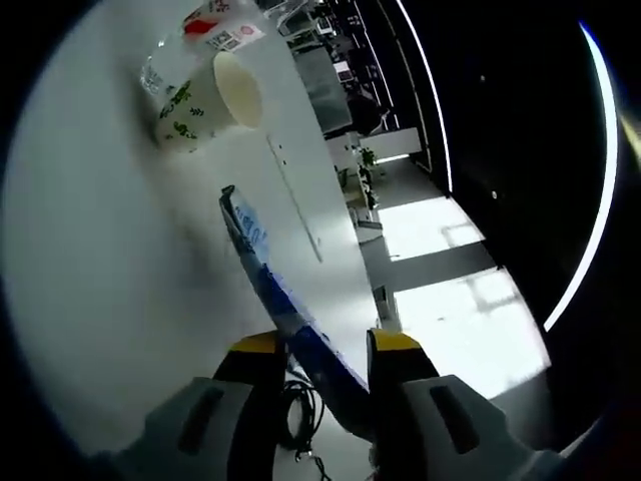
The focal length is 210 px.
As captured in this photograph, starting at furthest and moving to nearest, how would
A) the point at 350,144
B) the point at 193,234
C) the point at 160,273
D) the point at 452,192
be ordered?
the point at 452,192
the point at 350,144
the point at 193,234
the point at 160,273

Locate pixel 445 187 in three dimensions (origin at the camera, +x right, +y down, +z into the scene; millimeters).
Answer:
(2852, -1213, 4424)

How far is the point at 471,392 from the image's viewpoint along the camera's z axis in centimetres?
4.6

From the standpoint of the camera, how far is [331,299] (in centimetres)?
48.8

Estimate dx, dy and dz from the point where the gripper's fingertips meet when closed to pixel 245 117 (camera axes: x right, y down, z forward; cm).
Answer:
(-5.5, -13.7, 0.2)

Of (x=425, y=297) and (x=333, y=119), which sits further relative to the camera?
(x=425, y=297)

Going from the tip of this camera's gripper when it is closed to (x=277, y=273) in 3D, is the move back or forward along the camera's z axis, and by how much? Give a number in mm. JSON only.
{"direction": "forward", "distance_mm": 163}

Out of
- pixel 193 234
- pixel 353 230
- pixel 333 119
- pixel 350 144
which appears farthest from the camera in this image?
pixel 350 144

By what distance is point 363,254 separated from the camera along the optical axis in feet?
4.838

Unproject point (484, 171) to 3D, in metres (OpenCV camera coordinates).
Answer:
(2.641, -1.113, 2.694)

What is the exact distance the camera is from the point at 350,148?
114.33 inches

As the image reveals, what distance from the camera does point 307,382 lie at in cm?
27.7

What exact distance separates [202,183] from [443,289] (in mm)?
3043

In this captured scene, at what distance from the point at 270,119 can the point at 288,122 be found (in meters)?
0.111

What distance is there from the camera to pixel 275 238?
11.93 inches

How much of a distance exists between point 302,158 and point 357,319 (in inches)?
22.39

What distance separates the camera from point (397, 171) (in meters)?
5.743

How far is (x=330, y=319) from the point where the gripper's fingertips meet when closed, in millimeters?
352

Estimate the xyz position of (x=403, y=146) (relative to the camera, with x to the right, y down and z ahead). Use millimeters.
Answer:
(2114, -2530, 5201)

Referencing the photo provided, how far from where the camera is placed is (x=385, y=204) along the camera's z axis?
15.366 feet

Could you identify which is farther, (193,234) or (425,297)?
(425,297)

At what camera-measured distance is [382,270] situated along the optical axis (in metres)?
1.605

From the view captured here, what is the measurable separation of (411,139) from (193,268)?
6.108 metres

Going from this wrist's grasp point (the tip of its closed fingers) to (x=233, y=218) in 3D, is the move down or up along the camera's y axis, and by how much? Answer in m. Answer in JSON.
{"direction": "up", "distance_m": 0.063}

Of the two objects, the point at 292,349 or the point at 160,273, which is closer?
the point at 292,349

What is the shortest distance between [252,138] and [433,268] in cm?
315.6
